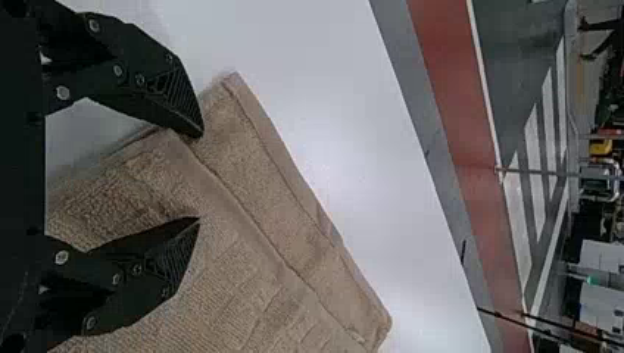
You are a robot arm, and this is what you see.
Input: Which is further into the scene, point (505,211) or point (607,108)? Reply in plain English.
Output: Measured from the camera, the farther of point (505,211) and point (607,108) is point (607,108).
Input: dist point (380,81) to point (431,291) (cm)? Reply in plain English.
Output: Taking depth into account, point (380,81) and point (431,291) are 32 centimeters apart.
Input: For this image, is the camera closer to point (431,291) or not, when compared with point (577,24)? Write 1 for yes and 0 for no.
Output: 1
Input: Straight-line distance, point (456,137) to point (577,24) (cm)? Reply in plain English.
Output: Point (456,137) and point (577,24) sit about 490 centimeters from each other.
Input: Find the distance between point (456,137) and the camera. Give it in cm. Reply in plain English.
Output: Seen from the camera, point (456,137) lies at a depth of 244 centimeters.
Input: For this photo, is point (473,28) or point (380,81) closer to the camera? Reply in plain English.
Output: Of point (473,28) and point (380,81), the one in front from the camera's view is point (380,81).
